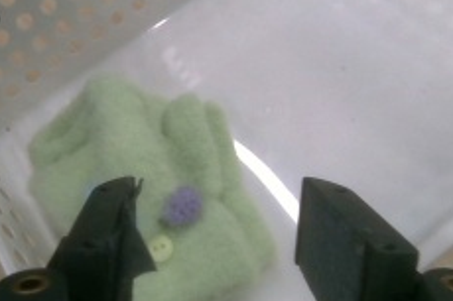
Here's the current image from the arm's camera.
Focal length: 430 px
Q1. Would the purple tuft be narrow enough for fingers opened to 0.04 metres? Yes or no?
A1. Yes.

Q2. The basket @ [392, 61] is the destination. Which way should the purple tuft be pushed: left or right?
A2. Right.

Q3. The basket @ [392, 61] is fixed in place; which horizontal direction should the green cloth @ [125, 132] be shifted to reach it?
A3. Right.

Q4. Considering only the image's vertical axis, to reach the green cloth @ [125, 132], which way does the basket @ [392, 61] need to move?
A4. Down.

